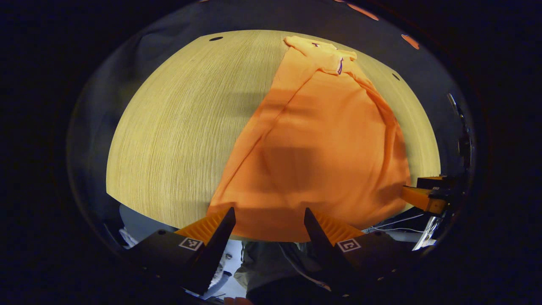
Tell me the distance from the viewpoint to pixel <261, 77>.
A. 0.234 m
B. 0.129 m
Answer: A
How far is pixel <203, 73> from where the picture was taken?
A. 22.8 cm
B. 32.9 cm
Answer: A
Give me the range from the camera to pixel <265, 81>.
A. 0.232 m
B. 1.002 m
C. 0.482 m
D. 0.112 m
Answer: A
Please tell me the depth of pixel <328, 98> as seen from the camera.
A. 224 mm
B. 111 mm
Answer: A
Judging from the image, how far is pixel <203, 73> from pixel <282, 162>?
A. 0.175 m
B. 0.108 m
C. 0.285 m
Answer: C
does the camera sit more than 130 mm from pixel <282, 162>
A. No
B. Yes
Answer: B
